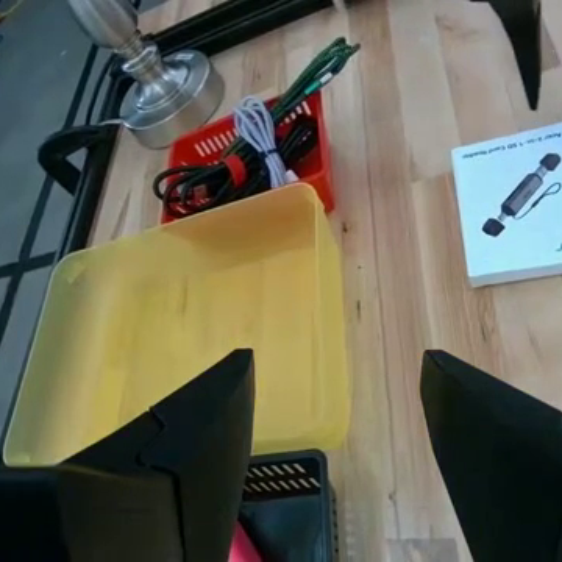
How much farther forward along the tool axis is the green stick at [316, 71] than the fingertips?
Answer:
344 mm
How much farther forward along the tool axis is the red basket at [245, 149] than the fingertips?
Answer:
366 mm
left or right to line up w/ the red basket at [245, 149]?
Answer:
left
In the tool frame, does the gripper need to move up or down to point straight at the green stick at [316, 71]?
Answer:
up
